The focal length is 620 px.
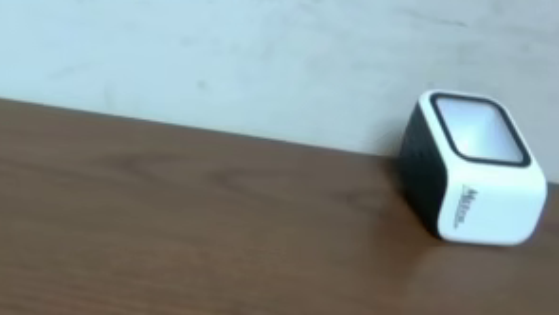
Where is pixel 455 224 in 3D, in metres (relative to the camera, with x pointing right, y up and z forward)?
(0.136, -0.055, 0.515)

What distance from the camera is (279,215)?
0.496 m

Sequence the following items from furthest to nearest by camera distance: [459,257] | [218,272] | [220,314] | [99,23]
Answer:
[99,23] → [459,257] → [218,272] → [220,314]

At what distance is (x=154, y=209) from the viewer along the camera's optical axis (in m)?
0.457

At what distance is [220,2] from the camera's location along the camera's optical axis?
1.848 ft

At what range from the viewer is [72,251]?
0.389m

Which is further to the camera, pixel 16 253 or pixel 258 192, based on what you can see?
pixel 258 192

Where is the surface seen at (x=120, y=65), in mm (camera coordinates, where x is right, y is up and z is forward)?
(-151, 87, 576)

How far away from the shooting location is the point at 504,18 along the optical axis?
0.606 m

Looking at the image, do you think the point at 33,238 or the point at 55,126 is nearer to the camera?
the point at 33,238

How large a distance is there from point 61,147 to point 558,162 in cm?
49.3

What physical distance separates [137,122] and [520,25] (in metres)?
0.358

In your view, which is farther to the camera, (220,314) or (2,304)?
(220,314)

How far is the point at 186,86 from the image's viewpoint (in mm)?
594

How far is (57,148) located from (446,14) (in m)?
0.363

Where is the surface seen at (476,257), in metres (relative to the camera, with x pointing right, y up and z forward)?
(0.152, -0.080, 0.512)

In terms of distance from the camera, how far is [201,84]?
59.5cm

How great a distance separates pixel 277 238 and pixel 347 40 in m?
0.218

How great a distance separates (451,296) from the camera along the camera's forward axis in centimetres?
45.3

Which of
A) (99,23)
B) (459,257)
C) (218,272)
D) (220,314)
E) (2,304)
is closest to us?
(2,304)

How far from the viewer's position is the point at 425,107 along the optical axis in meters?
0.556

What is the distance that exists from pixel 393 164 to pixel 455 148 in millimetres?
125

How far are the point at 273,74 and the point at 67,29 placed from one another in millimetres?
196
